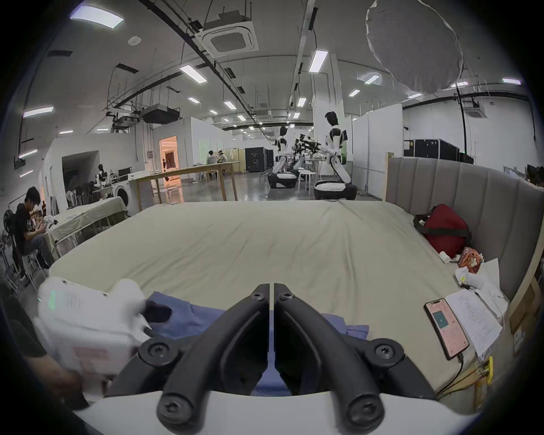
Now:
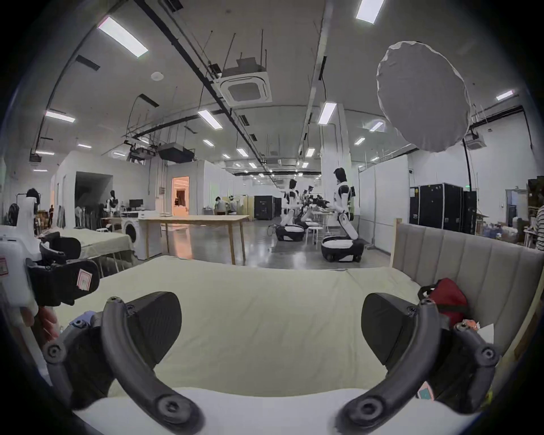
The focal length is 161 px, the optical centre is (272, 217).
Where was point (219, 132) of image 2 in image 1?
[204, 87]
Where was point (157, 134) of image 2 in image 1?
[139, 99]
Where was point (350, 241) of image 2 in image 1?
[343, 184]
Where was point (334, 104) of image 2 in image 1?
[325, 53]
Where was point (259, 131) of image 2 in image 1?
[247, 84]
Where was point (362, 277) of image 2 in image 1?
[355, 207]
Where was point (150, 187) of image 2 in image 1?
[138, 153]
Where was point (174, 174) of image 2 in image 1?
[161, 136]
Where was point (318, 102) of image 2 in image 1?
[308, 52]
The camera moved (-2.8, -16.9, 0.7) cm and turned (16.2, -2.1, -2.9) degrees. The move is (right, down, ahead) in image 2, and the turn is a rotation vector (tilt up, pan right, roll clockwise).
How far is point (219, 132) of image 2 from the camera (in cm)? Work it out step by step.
Match in image 1: (204, 87)
Lens distortion: too large to triangulate
Depth ≈ 721.2 cm
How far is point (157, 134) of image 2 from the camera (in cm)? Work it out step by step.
Match in image 1: (139, 99)
Lens distortion: too large to triangulate
Depth ≈ 566.3 cm
